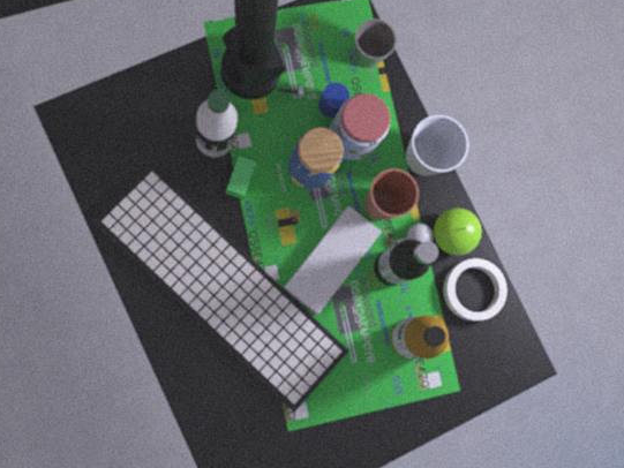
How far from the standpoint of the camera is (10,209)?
228.8cm

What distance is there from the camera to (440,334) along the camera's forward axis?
51.44 inches

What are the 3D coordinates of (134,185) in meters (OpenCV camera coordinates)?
(-0.282, -0.078, 1.421)

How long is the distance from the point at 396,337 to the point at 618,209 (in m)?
1.333

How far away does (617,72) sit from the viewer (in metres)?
2.562

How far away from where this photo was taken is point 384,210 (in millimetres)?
1480

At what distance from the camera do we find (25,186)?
90.57 inches

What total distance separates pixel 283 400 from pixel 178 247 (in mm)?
291

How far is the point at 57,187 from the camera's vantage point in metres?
2.310

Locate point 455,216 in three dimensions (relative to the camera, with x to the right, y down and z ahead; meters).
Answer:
(0.229, -0.029, 1.433)

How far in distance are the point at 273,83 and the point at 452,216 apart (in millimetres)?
360

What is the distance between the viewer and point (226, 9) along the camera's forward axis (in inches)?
95.80

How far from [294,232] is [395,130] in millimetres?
244

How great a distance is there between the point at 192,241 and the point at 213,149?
0.494 feet

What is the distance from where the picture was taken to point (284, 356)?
141.4 centimetres

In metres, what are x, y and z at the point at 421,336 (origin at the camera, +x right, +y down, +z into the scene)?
(0.162, 0.150, 1.325)

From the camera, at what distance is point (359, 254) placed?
4.732 feet
